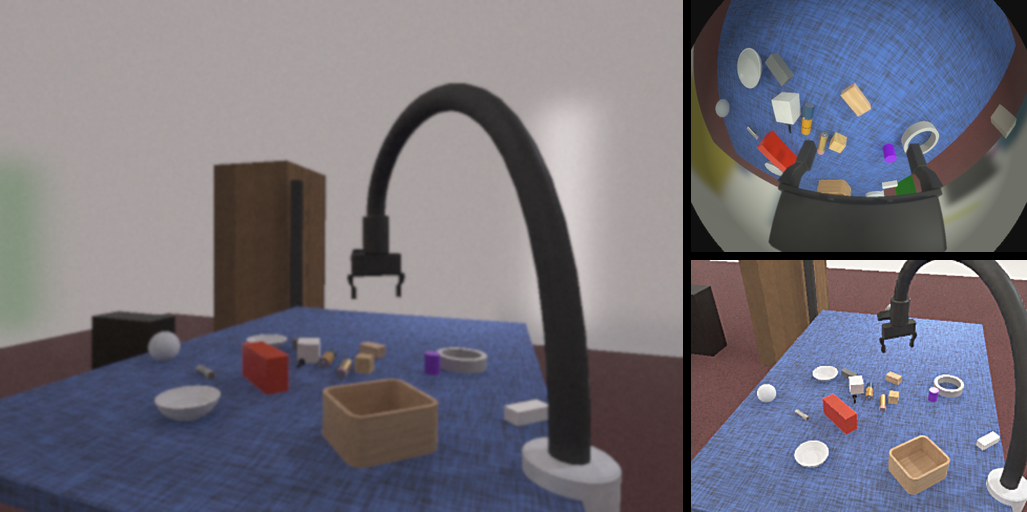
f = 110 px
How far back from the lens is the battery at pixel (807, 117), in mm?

203 mm

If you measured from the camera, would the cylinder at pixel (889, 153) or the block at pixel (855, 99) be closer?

The block

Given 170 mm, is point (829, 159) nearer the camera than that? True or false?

False

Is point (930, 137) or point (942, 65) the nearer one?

Point (942, 65)

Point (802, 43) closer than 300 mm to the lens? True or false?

True

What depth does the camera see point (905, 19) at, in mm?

114 mm

